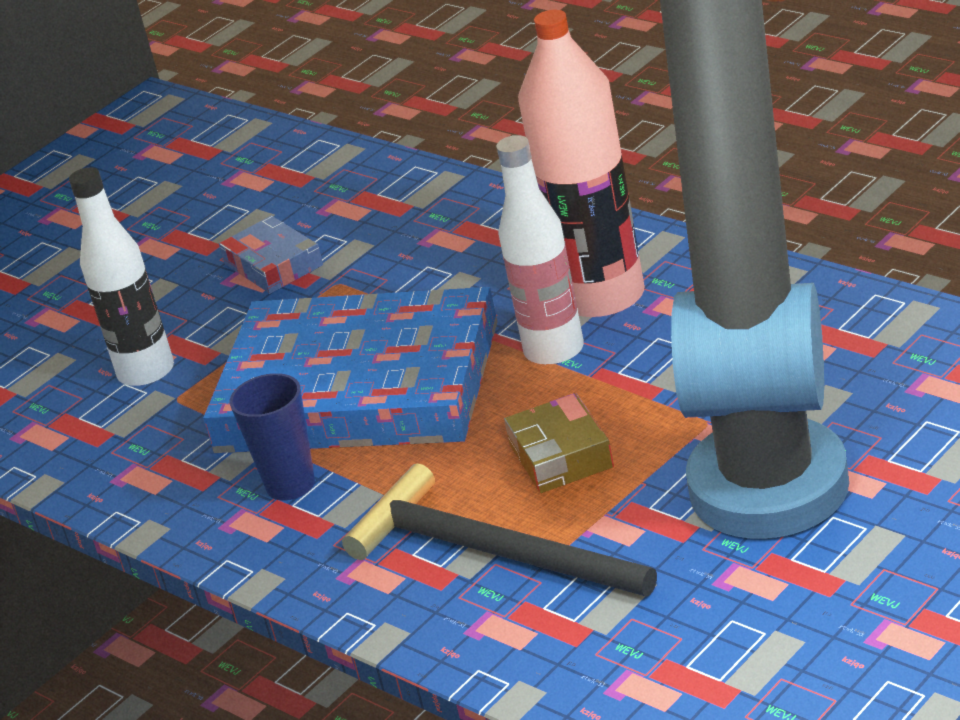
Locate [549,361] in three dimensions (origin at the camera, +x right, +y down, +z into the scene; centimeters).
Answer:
(6.7, 0.1, 239.1)

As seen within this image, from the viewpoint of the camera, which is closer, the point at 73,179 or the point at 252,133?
the point at 73,179

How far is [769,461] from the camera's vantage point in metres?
2.104

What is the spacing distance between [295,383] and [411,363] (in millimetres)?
145

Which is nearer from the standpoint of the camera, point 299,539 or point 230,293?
point 299,539

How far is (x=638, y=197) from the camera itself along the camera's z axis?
3907 millimetres

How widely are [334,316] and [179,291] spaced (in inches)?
9.96

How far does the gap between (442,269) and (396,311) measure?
0.482 feet

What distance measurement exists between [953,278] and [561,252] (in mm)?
1368

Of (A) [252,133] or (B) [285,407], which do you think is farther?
(A) [252,133]

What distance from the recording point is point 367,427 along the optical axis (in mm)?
2323

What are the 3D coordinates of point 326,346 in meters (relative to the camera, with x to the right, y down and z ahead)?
(-0.150, -0.013, 2.410)

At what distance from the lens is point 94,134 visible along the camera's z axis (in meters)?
2.964

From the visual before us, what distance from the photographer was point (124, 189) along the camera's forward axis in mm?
2838

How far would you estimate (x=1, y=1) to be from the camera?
2.858 metres

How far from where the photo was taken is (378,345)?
239.5 centimetres

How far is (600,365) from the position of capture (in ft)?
7.797
